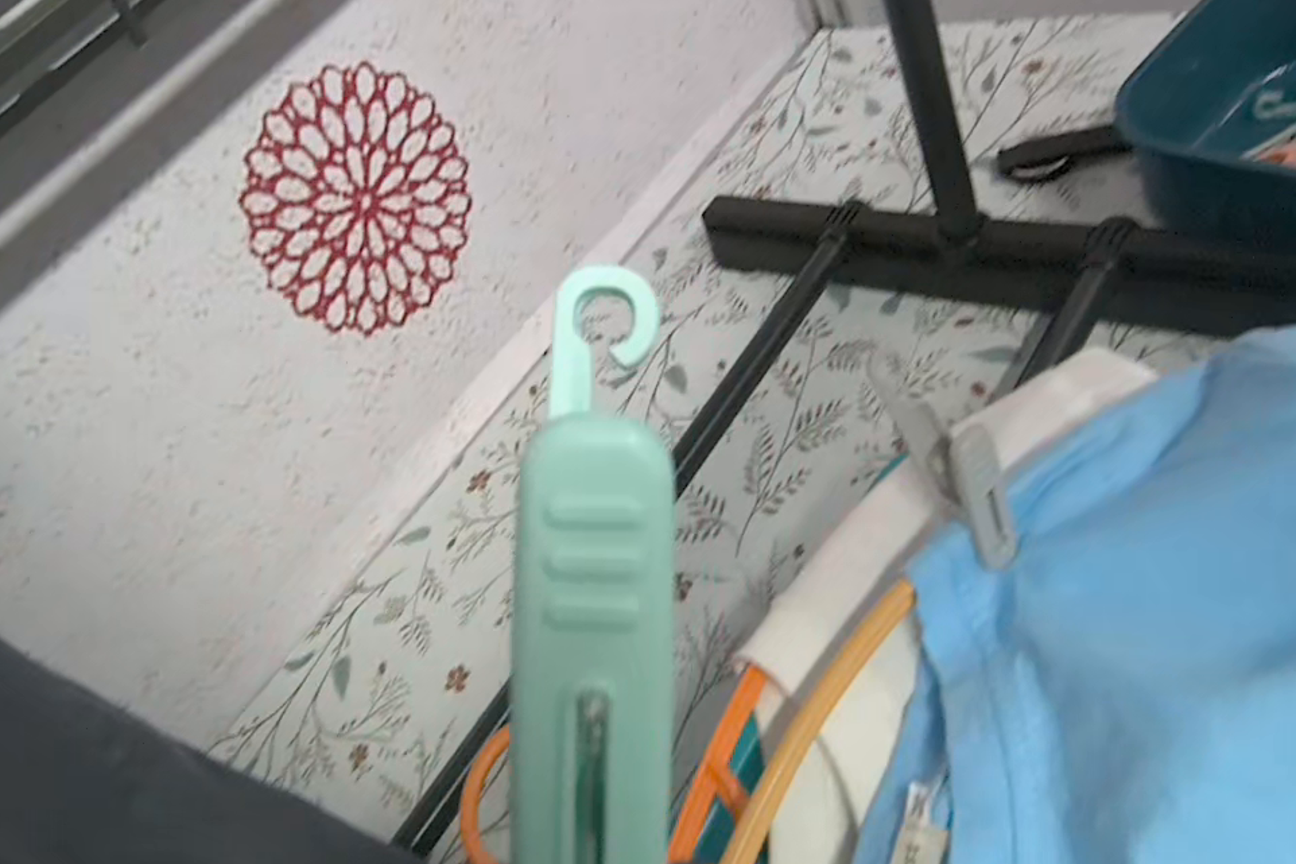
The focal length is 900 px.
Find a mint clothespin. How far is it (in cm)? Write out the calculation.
Location: (594, 663)
Edge pixels: (508, 682), (675, 689)
Apparent size = sqrt((675 - 508)^2 + (689 - 682)^2) = 167 px
True size: about 1.3 cm
Depth = focal length * true size / apparent size = 900 * 1.3 / 167 = 7.0 cm
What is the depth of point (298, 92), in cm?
55.0
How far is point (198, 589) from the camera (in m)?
0.585
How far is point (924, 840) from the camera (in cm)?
25.6
